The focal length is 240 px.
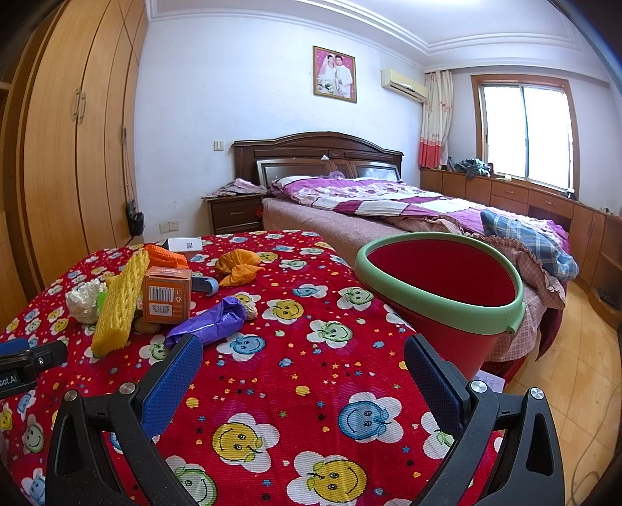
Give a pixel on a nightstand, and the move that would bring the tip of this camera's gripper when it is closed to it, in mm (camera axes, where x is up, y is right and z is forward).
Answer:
(234, 214), offset (437, -548, 1630)

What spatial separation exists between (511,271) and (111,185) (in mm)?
1655

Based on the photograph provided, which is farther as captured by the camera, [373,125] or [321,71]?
[373,125]

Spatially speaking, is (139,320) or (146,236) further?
(146,236)

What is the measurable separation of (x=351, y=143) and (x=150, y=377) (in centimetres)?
272.8

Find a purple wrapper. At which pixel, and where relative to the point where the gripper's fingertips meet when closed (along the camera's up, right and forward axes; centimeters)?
(209, 320), offset (-0.6, -7.7, 4.6)

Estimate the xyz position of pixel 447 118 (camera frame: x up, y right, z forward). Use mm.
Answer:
(2118, 2027, 2526)

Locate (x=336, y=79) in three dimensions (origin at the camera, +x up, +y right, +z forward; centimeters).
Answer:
(203.2, 32.8, 202.9)

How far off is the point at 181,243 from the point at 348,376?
246mm

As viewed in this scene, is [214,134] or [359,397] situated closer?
[359,397]

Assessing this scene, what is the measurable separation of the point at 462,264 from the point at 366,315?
0.252 metres

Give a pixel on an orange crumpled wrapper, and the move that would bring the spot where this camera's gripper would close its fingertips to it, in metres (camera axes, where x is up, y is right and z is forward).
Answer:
(237, 266), offset (0.037, -0.087, 0.163)

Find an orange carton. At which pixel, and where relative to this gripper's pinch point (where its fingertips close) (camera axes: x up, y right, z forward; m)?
(167,294), offset (0.013, -0.119, 0.050)

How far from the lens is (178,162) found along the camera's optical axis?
1687mm

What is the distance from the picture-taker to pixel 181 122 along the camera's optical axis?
1.571 meters

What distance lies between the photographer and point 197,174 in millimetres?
1801

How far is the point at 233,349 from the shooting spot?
17.6 centimetres

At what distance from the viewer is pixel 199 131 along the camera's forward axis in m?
1.680

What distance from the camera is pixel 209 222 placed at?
1904 mm

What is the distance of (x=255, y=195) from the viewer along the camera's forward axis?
1794 millimetres

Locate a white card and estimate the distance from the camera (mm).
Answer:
[185, 245], 278 mm

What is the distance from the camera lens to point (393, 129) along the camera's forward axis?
257.5cm
